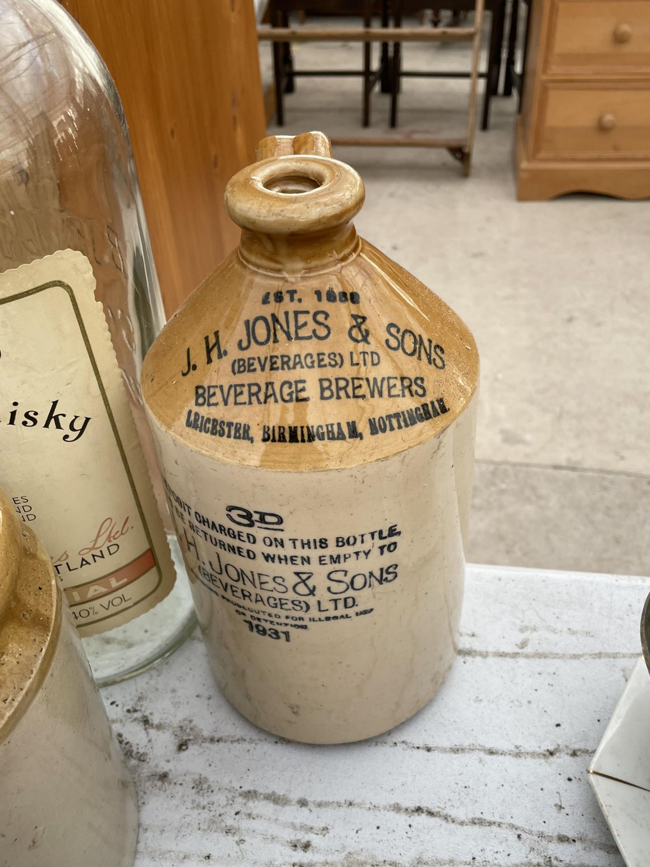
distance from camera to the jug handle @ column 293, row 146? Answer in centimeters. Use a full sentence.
The estimated depth of the jug handle @ column 293, row 146 from the camera is 62.7 cm.
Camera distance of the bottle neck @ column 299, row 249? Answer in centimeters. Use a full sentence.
From the lens, the bottle neck @ column 299, row 249 is about 55.8 cm away.
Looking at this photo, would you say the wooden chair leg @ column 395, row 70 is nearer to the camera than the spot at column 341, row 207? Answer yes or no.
No
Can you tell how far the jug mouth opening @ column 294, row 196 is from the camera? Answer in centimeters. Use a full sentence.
Relative to the camera, the jug mouth opening @ column 294, row 196 sits at a depth of 54.6 cm.
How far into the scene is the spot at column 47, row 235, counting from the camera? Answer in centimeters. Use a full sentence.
The camera sees the spot at column 47, row 235 at a depth of 60.6 cm.
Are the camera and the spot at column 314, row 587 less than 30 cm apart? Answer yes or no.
No
